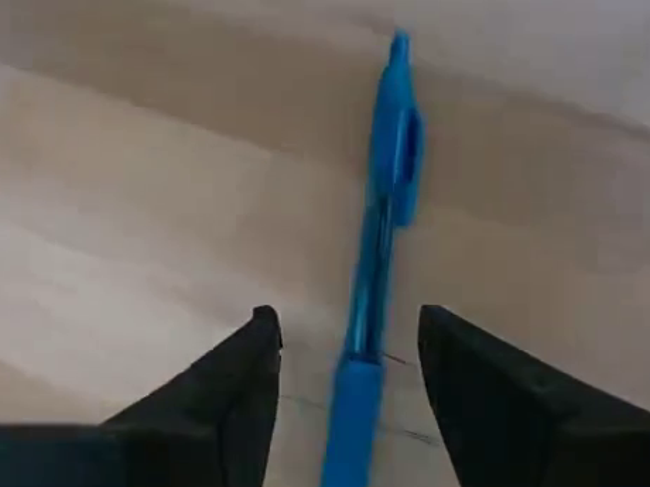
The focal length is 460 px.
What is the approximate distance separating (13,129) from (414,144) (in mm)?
130

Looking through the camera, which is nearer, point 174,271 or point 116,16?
point 174,271

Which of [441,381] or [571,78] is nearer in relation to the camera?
[441,381]

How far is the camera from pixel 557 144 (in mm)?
133

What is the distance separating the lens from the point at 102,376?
0.398 ft

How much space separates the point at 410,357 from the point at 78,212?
0.106m

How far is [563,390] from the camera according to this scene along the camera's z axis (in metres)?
0.067

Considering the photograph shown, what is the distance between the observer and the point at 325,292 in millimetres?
124

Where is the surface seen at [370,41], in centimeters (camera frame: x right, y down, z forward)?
(1.5, -6.5, 14.7)

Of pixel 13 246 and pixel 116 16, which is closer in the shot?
pixel 13 246

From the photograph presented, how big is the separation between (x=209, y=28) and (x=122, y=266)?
0.085 m

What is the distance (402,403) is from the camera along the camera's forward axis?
11.5 cm

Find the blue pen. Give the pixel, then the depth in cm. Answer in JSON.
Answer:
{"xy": [377, 201], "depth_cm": 12.8}

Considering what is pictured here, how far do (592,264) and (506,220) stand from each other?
24mm

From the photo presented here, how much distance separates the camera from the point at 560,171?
0.131m

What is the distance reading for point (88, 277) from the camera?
130 mm

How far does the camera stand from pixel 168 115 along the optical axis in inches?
5.67

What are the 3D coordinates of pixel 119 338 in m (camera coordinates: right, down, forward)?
(-0.057, 0.026, 0.124)
